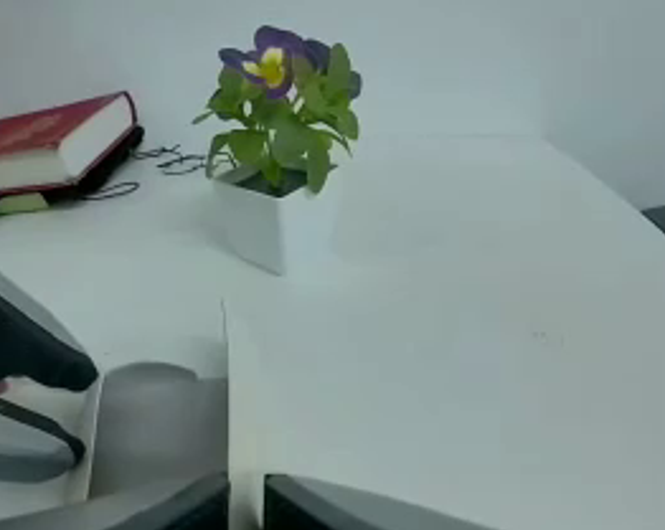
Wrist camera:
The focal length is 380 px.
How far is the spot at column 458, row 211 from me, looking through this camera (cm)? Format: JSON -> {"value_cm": 34}
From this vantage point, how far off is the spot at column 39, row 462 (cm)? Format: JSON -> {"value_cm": 11}
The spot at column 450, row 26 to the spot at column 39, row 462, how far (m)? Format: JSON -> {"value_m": 0.56}
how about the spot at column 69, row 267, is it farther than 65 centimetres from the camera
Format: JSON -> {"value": false}
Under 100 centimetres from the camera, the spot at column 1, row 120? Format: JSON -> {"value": true}
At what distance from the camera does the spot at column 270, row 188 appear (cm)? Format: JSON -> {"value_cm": 27}
